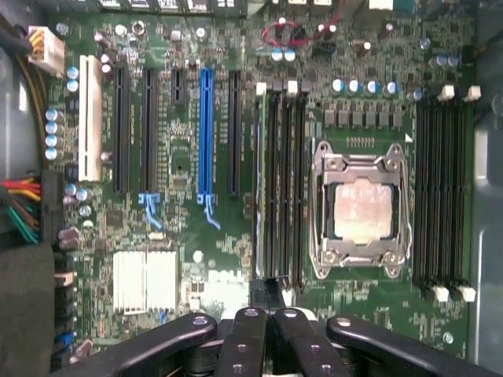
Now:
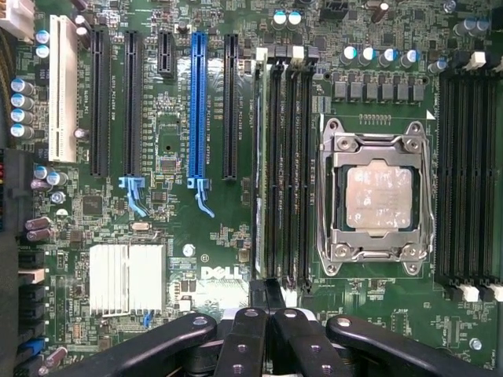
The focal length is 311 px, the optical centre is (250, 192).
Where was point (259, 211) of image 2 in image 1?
[259, 223]
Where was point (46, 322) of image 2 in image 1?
[74, 319]
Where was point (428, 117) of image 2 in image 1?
[407, 140]
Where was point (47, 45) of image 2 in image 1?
[77, 80]
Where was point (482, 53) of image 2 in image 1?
[451, 87]
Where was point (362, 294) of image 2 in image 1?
[349, 294]
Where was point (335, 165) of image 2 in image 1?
[325, 182]
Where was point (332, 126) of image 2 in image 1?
[322, 148]
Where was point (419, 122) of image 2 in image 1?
[398, 145]
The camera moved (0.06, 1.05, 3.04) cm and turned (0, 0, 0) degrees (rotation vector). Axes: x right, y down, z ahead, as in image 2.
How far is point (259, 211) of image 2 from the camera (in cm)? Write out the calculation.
In image 1: (259, 223)
Lens distortion: small
With the camera's turn undone = (259, 223) rotated by (0, 0, 0) degrees = (259, 223)
Shift in y = 223 - 211 = 12 px
Pixels from centre = 223 - 192 = 31 px
Depth = (focal length × move down - pixels from centre × move ahead) / shift = (311 × 1.05 - 31 × 3.04) / 12 = (326.55 - 94.24) / 12 = 232.31 / 12 = 19.4 cm
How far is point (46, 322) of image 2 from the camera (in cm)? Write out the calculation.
In image 1: (74, 319)
Lens distortion: small
With the camera's turn undone = (74, 319) rotated by (0, 0, 0) degrees = (74, 319)
Shift in x = 74 - 46 = 28 px
Pixels from centre = 74 - 250 = -176 px
Depth = (focal length × move right - pixels from centre × move ahead) / shift = (311 × 0.06 - (-176) × 3.04) / 28 = (18.66 - (-535.04)) / 28 = 553.7 / 28 = 19.8 cm
